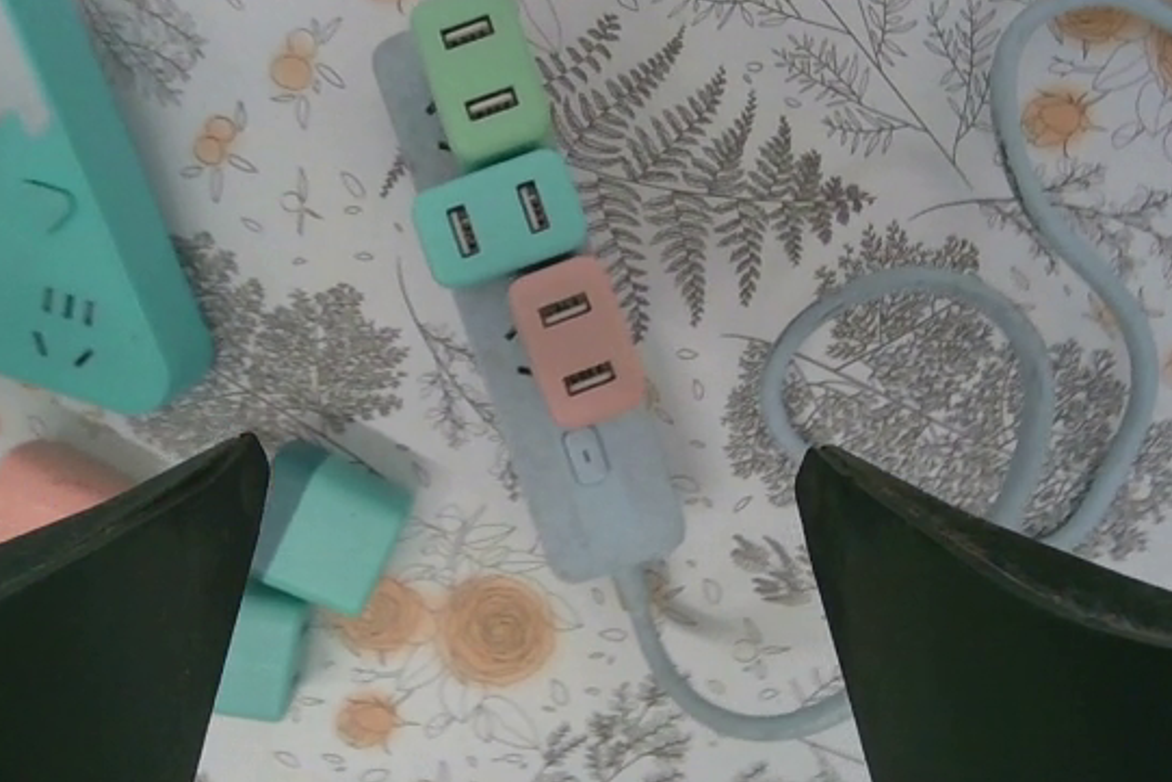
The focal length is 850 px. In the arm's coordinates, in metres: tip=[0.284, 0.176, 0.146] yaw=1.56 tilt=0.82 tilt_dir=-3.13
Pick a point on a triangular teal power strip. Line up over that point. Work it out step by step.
Triangular teal power strip: at (7, 250)
Spot straight below the gripper: (539, 414)
Error right in the picture ≈ -0.154 m
Error up in the picture ≈ 0.043 m
Picture right, in the arm's axes = (cos(yaw), sin(yaw)) = (cos(1.56), sin(1.56)) = (0.011, 1.000)
Picture up, in the arm's axes = (-sin(yaw), cos(yaw)) = (-1.000, 0.011)
Move = error right × picture right + error up × picture up = -0.154 × (0.011, 1.000) + 0.043 × (-1.000, 0.011) = (-0.045, -0.154) m
Target = tip + move = (0.284, 0.176) + (-0.045, -0.154) = (0.239, 0.022) m
Length of the move = √((-0.045)² + (-0.154)²) = 0.160 m
Already lined up (within 0.02 m)? 0.160 ≥ 0.02, so no
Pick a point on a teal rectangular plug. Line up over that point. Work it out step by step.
Teal rectangular plug: at (508, 217)
Spot straight below the gripper: (539, 414)
Error right in the picture ≈ -0.008 m
Error up in the picture ≈ 0.048 m
Picture right, in the arm's axes = (cos(yaw), sin(yaw)) = (cos(1.56), sin(1.56)) = (0.011, 1.000)
Picture up, in the arm's axes = (-sin(yaw), cos(yaw)) = (-1.000, 0.011)
Move = error right × picture right + error up × picture up = -0.008 × (0.011, 1.000) + 0.048 × (-1.000, 0.011) = (-0.048, -0.007) m
Target = tip + move = (0.284, 0.176) + (-0.048, -0.007) = (0.236, 0.169) m
Length of the move = √((-0.048)² + (-0.007)²) = 0.049 m
Already lined up (within 0.02 m)? 0.049 ≥ 0.02, so no
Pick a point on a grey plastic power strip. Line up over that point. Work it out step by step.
Grey plastic power strip: at (594, 484)
Spot straight below the gripper: (539, 414)
Error right in the picture ≈ 0.015 m
Error up in the picture ≈ -0.027 m
Picture right, in the arm's axes = (cos(yaw), sin(yaw)) = (cos(1.56), sin(1.56)) = (0.011, 1.000)
Picture up, in the arm's axes = (-sin(yaw), cos(yaw)) = (-1.000, 0.011)
Move = error right × picture right + error up × picture up = 0.015 × (0.011, 1.000) + (-0.027) × (-1.000, 0.011) = (0.027, 0.015) m
Target = tip + move = (0.284, 0.176) + (0.027, 0.015) = (0.311, 0.191) m
Length of the move = √(0.027² + 0.015²) = 0.031 m
Already lined up (within 0.02 m)? 0.031 ≥ 0.02, so no
